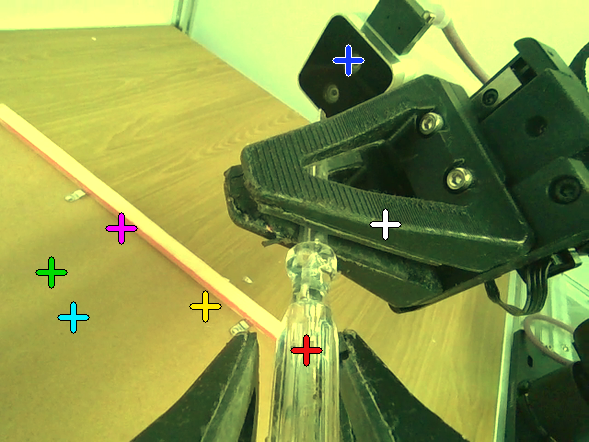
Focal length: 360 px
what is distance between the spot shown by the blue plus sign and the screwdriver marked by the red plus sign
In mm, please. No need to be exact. approx 135 mm
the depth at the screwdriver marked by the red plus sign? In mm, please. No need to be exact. That's 77 mm.
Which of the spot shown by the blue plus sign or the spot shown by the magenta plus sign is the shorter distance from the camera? The spot shown by the blue plus sign, it seems.
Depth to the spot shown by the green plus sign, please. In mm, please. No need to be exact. The depth is 254 mm.
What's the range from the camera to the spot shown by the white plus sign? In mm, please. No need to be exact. It's 93 mm away.
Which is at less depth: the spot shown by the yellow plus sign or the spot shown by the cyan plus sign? the spot shown by the cyan plus sign
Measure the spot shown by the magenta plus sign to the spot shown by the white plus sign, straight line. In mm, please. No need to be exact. 268 mm
